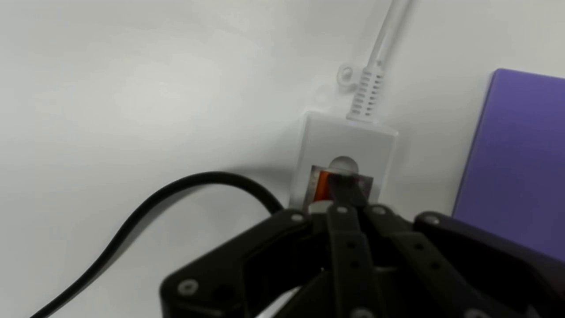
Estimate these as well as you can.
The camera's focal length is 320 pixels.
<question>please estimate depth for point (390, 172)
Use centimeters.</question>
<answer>Roughly 21.2 cm from the viewpoint.</answer>
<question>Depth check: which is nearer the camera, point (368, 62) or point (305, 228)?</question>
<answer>Point (305, 228), it seems.</answer>
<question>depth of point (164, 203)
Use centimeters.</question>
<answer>21.9 cm, roughly.</answer>
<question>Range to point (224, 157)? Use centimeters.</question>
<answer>Depth: 21.3 cm.</answer>
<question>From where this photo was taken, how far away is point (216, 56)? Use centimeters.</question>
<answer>It's roughly 20.2 cm from the lens.</answer>
